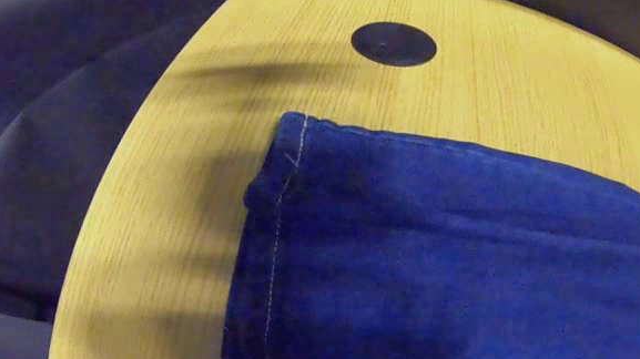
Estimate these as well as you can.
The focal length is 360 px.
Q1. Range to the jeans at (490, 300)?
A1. Depth: 14.0 centimeters.

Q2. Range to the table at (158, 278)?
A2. Depth: 15.9 centimeters.

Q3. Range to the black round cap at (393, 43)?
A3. Depth: 23.0 centimeters.

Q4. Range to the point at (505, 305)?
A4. Depth: 13.8 centimeters.

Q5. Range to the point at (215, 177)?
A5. Depth: 18.5 centimeters.

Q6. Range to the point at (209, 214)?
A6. Depth: 17.5 centimeters.

